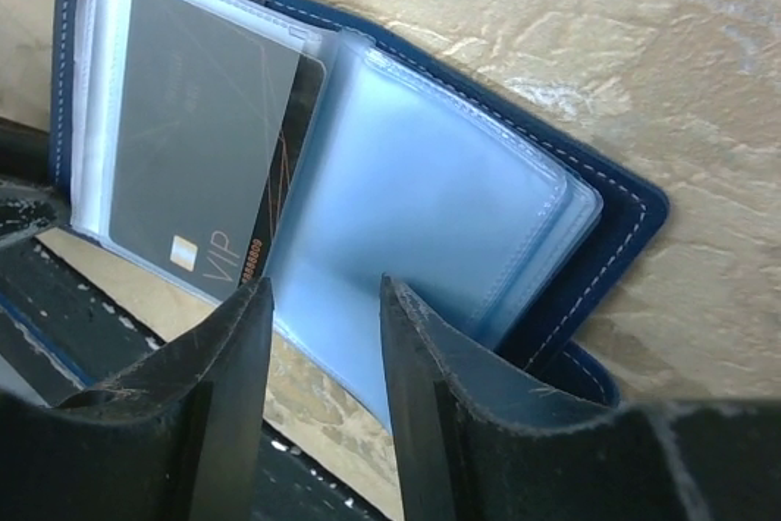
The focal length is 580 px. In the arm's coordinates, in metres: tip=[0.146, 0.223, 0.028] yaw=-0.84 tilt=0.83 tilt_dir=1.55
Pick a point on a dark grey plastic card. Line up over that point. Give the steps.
Dark grey plastic card: at (207, 84)
Spot straight below the gripper: (337, 282)
Error right in the picture: about -0.033 m
Error up in the picture: about 0.051 m
Picture right, in the arm's axes = (cos(yaw), sin(yaw)) = (cos(-0.84), sin(-0.84)) = (0.667, -0.745)
Picture up, in the arm's axes = (-sin(yaw), cos(yaw)) = (0.745, 0.667)
Move = error right * picture right + error up * picture up = -0.033 * (0.667, -0.745) + 0.051 * (0.745, 0.667) = (0.016, 0.059) m
New position = tip + move = (0.146, 0.223) + (0.016, 0.059) = (0.162, 0.282) m
Distance to move = sqrt(0.016^2 + 0.059^2) = 0.061 m
Lined up to begin with (within 0.02 m)? 0.061 >= 0.02, so no
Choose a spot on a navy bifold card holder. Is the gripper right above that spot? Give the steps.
Navy bifold card holder: at (247, 131)
Spot straight below the gripper: (337, 282)
Error right in the picture: about -0.023 m
Error up in the picture: about 0.039 m
Picture right, in the arm's axes = (cos(yaw), sin(yaw)) = (cos(-0.84), sin(-0.84)) = (0.667, -0.745)
Picture up, in the arm's axes = (-sin(yaw), cos(yaw)) = (0.745, 0.667)
Move = error right * picture right + error up * picture up = -0.023 * (0.667, -0.745) + 0.039 * (0.745, 0.667) = (0.014, 0.043) m
New position = tip + move = (0.146, 0.223) + (0.014, 0.043) = (0.160, 0.266) m
Distance to move = sqrt(0.014^2 + 0.043^2) = 0.045 m
Lined up (within 0.02 m)? 0.045 >= 0.02, so no
